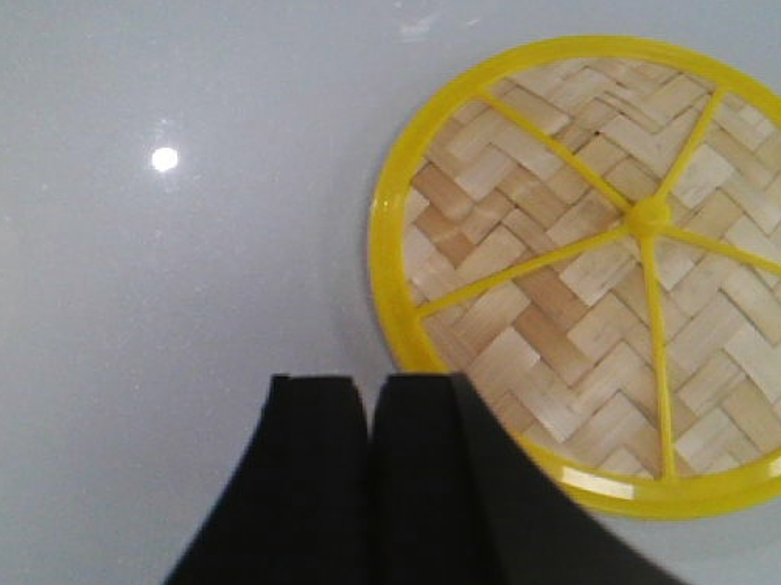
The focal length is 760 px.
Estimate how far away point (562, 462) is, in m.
0.293
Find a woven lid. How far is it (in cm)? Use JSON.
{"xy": [618, 232], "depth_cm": 31.0}
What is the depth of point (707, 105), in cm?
35.0
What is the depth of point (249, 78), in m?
0.390
